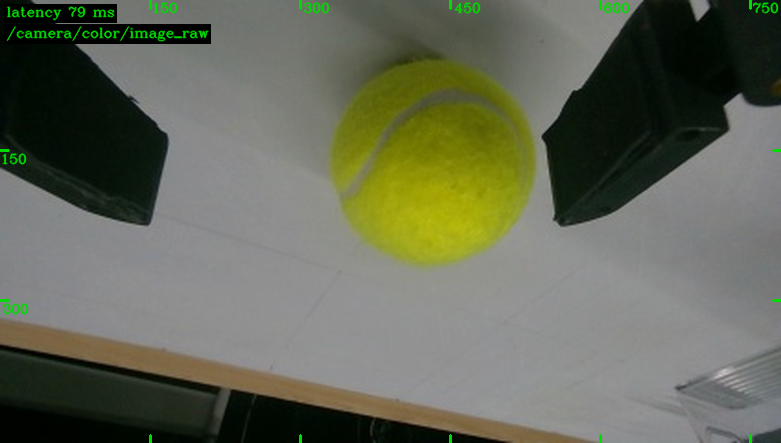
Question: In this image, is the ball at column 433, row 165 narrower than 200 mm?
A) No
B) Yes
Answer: B

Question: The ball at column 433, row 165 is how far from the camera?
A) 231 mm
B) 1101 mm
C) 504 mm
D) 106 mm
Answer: D

